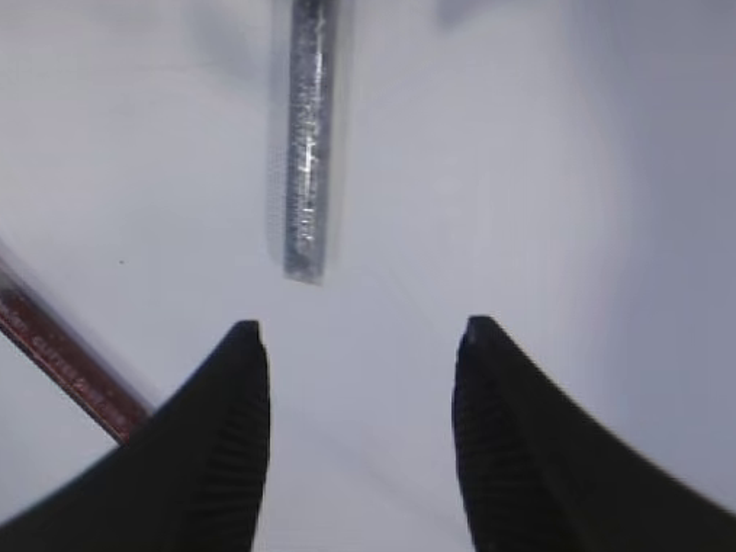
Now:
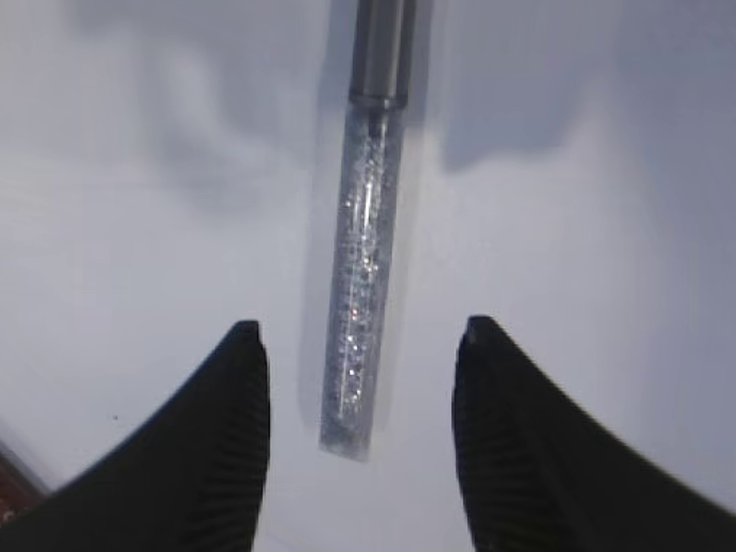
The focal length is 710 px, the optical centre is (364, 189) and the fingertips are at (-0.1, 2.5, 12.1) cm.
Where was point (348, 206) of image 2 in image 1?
[296, 73]
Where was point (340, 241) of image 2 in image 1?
[291, 102]
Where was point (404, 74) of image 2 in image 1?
out of view
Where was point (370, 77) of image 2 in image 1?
out of view
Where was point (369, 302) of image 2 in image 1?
[317, 151]
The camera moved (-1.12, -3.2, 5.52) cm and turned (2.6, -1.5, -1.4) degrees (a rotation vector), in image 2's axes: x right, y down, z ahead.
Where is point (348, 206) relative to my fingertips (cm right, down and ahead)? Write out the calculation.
Match in image 1: (296, 73)
Lens distortion: small
Without the rotation = (296, 73) rotated by (-2.6, 1.5, 1.4) degrees = (318, 105)
Disparity in y = 105 − 206 = -101 px
Pixels from centre = 105 − 189 = -84 px
Depth = (focal length × move down − pixels from centre × move ahead) / disparity = (710 × (-3.2) − (-84) × 5.52) / (-101) = (-2272 − (-463.68)) / (-101) = -1808.32 / (-101) = 17.9 cm
Right of the camera = (x − centre x) × depth / focal length = (348 − 364) × 17.9 / 710 = -0.4 cm
Down from the camera = (y − centre y) × depth / focal length = (206 − 189) × 17.9 / 710 = 0.4 cm
Offset = (right, down, depth) − fingertips = (-0.4, 0.4, 17.9) − (-0.1, 2.5, 12.1) = (-0.3, -2.1, 5.8) cm
If I closed now, would that point be between the fingertips? no
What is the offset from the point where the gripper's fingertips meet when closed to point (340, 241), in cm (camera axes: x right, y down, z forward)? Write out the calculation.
Match in image 1: (291, 102)
Lens distortion: small
Without the rotation = (291, 102) rotated by (-2.6, 1.5, 1.4) degrees = (312, 133)
Disparity in y = 133 − 241 = -108 px
Pixels from centre = 133 − 189 = -56 px
Depth = (focal length × move down − pixels from centre × move ahead) / disparity = (710 × (-3.2) − (-56) × 5.52) / (-108) = (-2272 − (-309.12)) / (-108) = -1962.88 / (-108) = 18.2 cm
Right of the camera = (x − centre x) × depth / focal length = (340 − 364) × 18.2 / 710 = -0.6 cm
Down from the camera = (y − centre y) × depth / focal length = (241 − 189) × 18.2 / 710 = 1.3 cm
Offset = (right, down, depth) − fingertips = (-0.6, 1.3, 18.2) − (-0.1, 2.5, 12.1) = (-0.5, -1.2, 6.1) cm
If I closed now, would that point be between the fingertips? no
